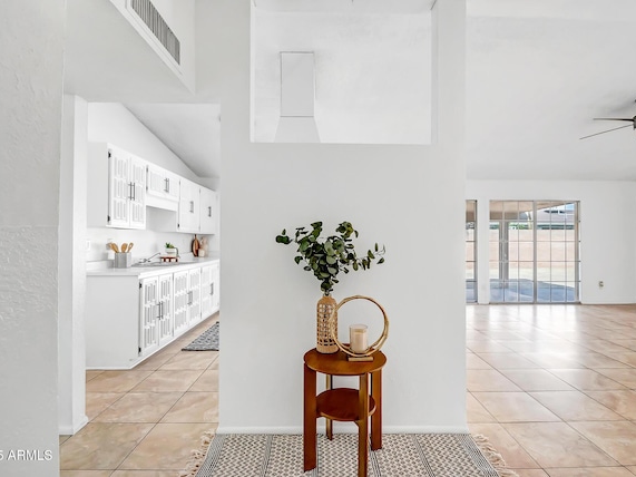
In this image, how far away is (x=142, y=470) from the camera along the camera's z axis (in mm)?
1897

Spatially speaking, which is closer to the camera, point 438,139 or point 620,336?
point 438,139

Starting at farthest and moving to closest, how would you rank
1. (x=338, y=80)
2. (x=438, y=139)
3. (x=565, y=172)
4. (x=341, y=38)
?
1. (x=565, y=172)
2. (x=338, y=80)
3. (x=341, y=38)
4. (x=438, y=139)

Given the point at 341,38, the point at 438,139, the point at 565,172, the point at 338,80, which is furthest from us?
the point at 565,172

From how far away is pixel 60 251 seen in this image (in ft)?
7.35

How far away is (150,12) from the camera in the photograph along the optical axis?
5.55ft

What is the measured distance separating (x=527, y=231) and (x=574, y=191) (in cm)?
116

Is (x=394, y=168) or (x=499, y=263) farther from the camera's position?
(x=499, y=263)

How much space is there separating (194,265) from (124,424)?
254 cm

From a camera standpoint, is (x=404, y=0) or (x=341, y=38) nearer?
(x=404, y=0)

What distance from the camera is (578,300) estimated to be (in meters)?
6.69

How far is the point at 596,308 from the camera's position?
628 cm

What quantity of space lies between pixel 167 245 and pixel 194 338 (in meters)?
1.40

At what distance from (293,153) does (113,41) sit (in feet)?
3.36

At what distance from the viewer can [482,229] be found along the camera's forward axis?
6660 millimetres

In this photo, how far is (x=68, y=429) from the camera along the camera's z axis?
2.26 m

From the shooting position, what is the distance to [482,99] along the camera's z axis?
4.28 metres

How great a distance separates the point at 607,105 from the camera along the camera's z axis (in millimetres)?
4256

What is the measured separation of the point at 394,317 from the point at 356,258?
1.43 feet

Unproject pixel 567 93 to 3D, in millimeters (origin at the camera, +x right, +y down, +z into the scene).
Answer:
(2879, -1677, 4075)

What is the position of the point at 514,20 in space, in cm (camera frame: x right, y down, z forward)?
(169, -188, 306)

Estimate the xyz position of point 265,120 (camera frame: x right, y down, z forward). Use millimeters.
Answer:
(-667, -1506, 4643)

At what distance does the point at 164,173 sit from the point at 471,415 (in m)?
4.27
